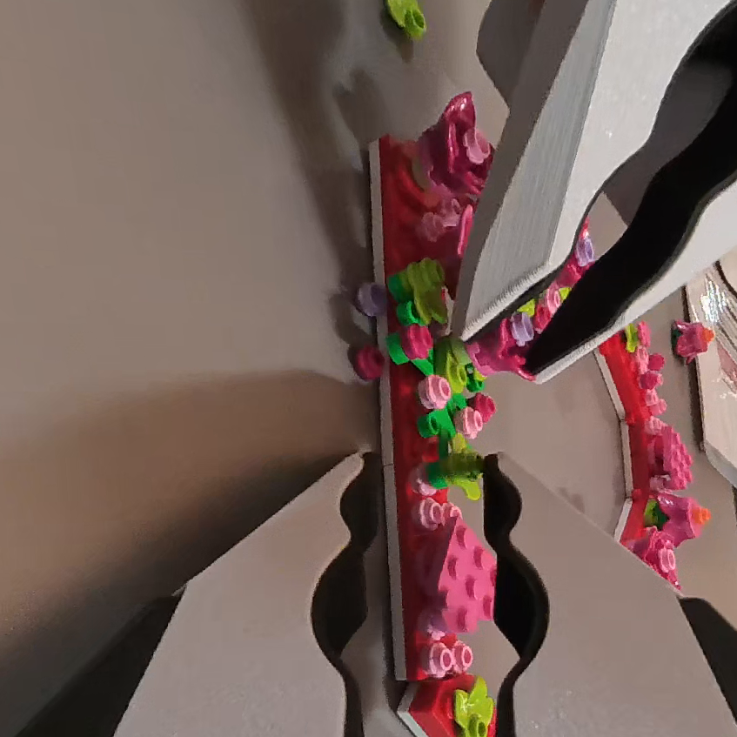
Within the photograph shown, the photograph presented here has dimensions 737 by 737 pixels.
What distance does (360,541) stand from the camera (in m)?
0.125

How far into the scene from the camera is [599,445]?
25.9 centimetres

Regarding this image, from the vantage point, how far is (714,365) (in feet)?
1.318

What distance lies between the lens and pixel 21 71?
12.5 centimetres

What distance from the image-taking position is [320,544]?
10.3 cm

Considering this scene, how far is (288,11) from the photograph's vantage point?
18.1cm

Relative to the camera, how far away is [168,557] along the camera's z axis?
116mm

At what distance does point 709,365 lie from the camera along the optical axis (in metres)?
0.390

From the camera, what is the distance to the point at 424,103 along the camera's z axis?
0.715 feet
